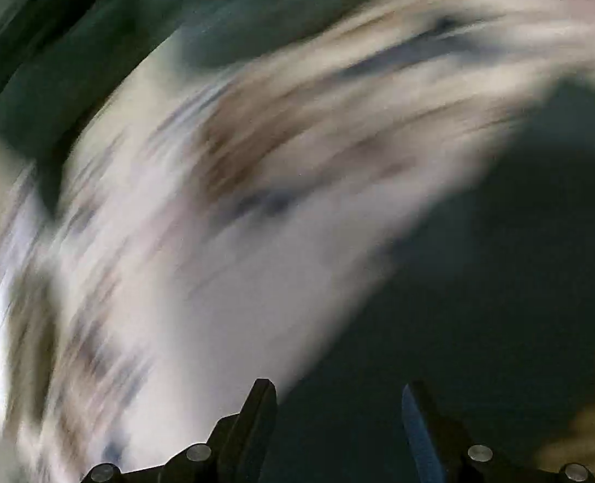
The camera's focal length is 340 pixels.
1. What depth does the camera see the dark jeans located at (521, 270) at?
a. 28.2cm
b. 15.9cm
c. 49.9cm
b. 15.9cm
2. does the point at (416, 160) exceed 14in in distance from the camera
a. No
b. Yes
a. No
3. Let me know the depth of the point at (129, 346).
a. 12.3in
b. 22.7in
a. 12.3in
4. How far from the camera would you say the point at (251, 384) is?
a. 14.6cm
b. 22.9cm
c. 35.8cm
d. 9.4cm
b. 22.9cm
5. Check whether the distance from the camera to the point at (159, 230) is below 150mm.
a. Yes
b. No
b. No
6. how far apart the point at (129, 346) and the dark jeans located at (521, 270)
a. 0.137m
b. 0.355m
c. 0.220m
b. 0.355m
